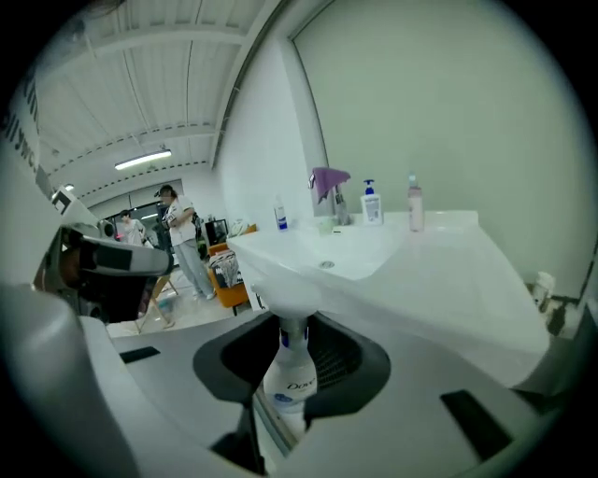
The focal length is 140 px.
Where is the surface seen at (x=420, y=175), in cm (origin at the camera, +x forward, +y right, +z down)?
(47.5, 54.4, -28.9)

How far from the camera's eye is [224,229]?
368.9 centimetres

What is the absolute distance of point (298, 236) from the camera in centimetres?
77.2

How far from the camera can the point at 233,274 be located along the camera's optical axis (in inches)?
44.42

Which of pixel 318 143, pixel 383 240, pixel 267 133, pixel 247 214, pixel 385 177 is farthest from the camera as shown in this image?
pixel 247 214

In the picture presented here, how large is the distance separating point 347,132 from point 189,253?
1.978 meters

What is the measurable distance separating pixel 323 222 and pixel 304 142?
1.804 feet

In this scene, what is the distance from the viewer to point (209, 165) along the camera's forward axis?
3.471 m

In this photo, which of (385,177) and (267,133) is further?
(267,133)

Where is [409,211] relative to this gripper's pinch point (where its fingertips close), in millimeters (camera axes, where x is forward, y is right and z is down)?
(277, 373, -147)

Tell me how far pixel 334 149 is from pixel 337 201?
457 millimetres

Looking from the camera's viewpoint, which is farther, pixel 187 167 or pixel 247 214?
pixel 187 167

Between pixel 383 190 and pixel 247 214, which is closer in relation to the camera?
pixel 383 190

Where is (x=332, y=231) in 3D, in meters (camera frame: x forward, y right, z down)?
(0.630, 0.160, -0.038)

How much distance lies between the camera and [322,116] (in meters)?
0.762

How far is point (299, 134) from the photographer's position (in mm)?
765

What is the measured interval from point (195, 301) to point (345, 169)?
2235mm

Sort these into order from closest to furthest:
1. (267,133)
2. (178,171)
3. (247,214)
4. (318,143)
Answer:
1. (318,143)
2. (267,133)
3. (247,214)
4. (178,171)

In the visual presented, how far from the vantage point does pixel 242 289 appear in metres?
1.188

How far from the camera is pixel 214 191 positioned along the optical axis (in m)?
3.648

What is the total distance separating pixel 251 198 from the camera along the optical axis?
165.9 centimetres

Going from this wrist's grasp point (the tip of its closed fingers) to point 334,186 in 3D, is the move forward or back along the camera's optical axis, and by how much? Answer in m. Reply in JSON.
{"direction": "forward", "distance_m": 0.451}

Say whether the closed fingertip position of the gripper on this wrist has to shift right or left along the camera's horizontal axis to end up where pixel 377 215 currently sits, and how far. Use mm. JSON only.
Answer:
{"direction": "right", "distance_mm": 306}

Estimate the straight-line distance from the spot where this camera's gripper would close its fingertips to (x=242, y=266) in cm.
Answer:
71.7

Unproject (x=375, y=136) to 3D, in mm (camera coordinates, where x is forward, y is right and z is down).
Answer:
(571, 398, -529)

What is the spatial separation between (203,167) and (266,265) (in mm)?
4611

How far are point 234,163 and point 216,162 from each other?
6.104 ft
